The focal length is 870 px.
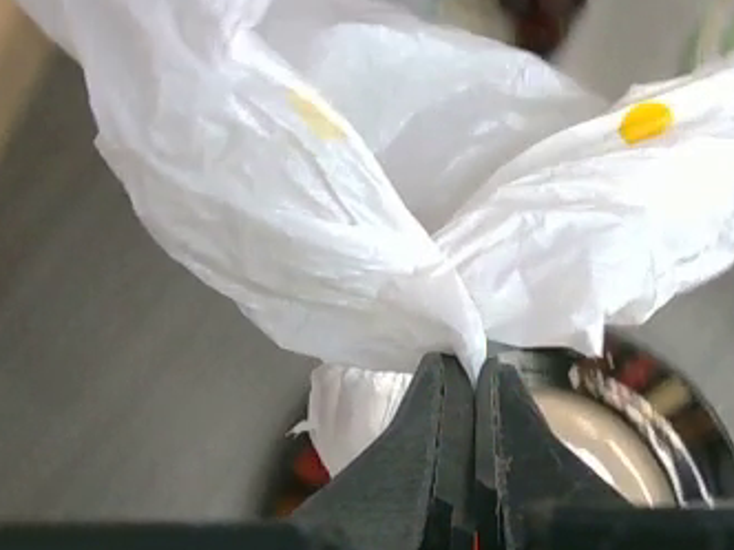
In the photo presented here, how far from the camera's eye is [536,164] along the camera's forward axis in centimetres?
15.9

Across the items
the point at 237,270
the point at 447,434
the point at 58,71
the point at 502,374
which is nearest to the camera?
the point at 447,434

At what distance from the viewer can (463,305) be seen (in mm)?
141

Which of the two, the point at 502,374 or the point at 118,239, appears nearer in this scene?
the point at 502,374

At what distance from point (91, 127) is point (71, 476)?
13.9 centimetres

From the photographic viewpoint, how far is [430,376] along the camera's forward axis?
0.429 feet

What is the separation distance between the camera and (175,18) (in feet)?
0.473

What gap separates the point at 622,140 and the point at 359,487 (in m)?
0.097

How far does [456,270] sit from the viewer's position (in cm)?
14.5

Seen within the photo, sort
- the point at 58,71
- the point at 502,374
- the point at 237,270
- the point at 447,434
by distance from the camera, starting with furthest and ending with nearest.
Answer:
the point at 58,71 > the point at 237,270 > the point at 502,374 > the point at 447,434

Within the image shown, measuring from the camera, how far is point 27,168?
0.358 metres

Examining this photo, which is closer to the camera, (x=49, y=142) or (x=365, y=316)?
(x=365, y=316)

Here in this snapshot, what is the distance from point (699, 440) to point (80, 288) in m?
0.270

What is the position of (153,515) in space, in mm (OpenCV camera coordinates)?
(-86, 98, 369)

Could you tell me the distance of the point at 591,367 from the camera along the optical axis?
375mm

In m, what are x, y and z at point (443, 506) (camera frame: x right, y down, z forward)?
(0.007, 0.022, 0.084)

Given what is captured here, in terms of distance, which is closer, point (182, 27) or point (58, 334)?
point (182, 27)

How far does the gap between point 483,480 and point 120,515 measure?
30.8 cm

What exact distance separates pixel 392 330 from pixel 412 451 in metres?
0.049

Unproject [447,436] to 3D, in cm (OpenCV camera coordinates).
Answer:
(1.0, 2.0, 10.5)

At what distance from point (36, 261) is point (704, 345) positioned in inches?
11.55

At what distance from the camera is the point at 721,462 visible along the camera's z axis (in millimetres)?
375

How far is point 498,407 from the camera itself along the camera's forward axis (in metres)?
0.114
